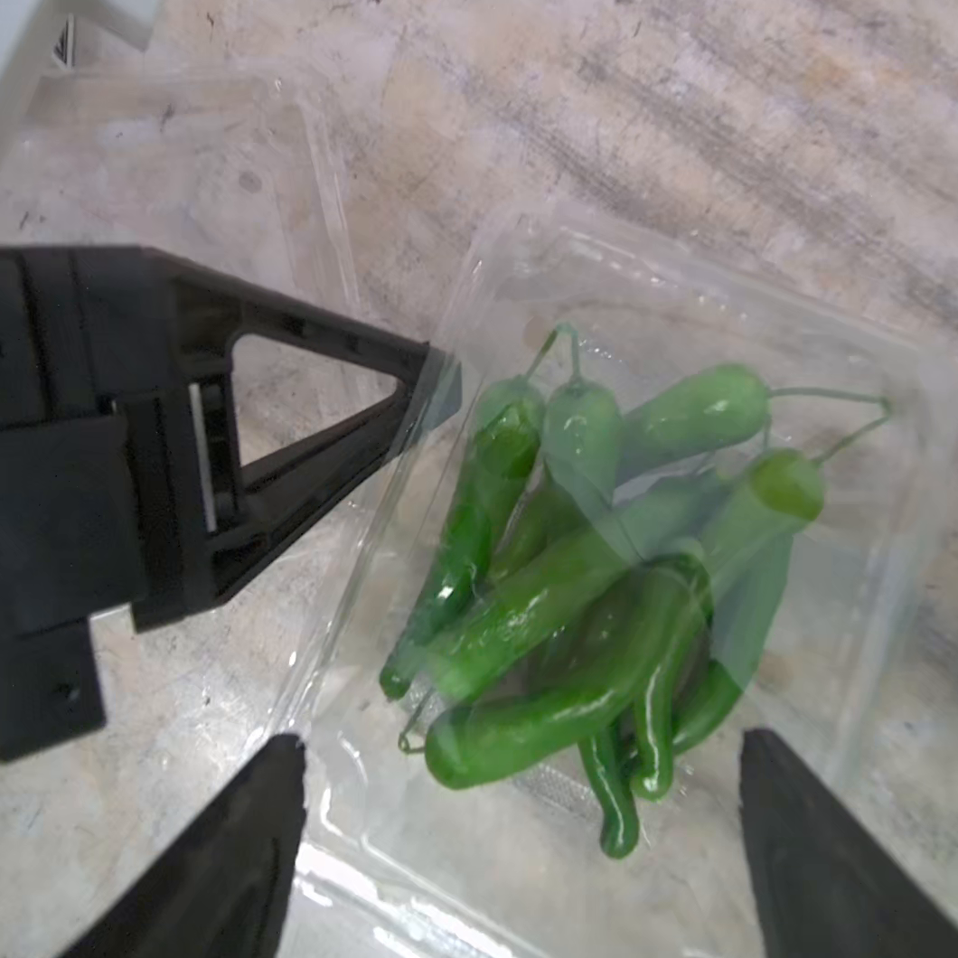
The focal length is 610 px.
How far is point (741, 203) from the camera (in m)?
0.23
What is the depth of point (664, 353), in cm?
22.3
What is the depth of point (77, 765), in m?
0.21
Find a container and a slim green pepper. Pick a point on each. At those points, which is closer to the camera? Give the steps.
Container: at (473, 880), depth ≈ 19.8 cm
Slim green pepper: at (551, 591), depth ≈ 15.6 cm
Depths: 15.6 < 19.8
Closer to the camera: slim green pepper
